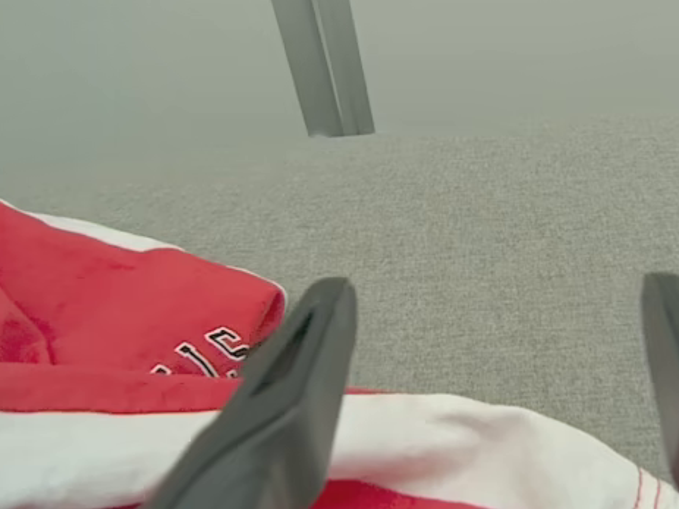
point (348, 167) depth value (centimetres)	41.6
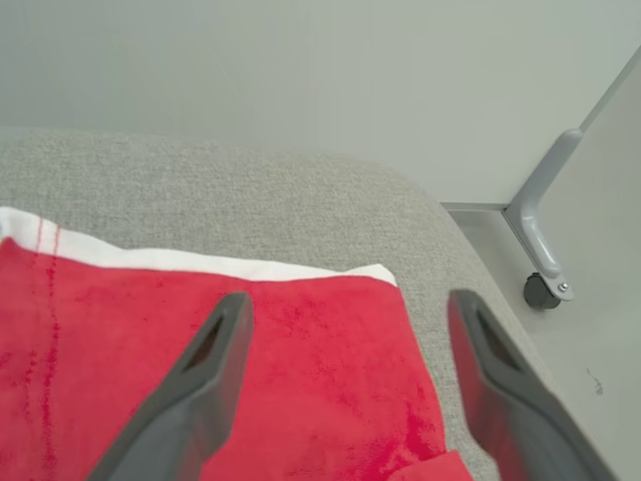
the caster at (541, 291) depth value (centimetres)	86.8
